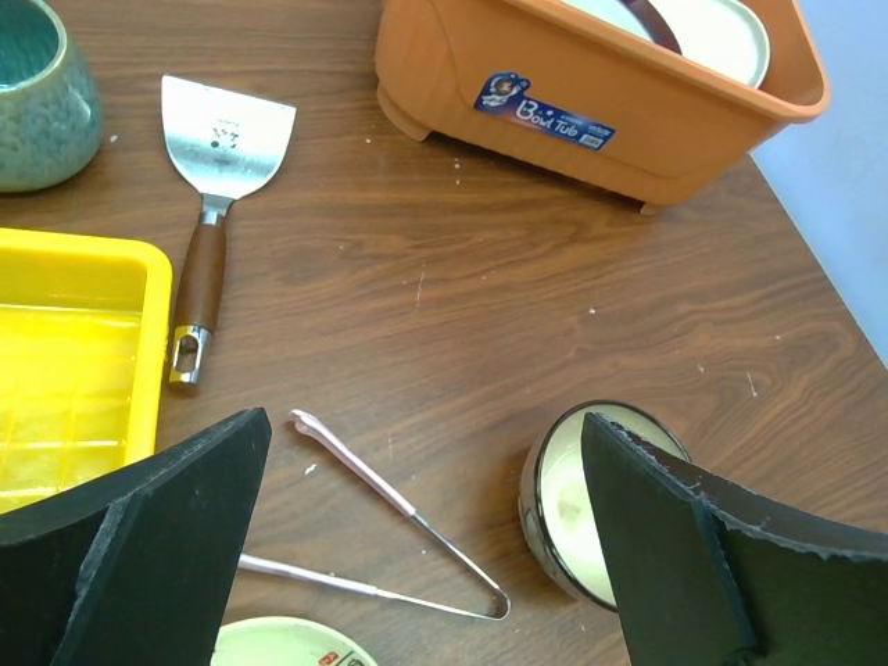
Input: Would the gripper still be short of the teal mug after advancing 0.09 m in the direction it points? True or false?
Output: True
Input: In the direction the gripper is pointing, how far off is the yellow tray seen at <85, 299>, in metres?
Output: 0.147
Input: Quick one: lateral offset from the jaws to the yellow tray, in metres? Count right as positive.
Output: -0.206
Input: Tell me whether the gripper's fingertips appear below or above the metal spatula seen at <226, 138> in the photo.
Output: Below
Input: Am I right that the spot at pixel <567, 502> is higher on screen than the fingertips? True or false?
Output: False
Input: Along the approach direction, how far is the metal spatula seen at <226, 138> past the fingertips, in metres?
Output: 0.288
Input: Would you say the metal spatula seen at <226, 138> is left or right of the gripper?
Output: left
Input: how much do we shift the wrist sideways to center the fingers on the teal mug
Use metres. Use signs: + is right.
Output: -0.216
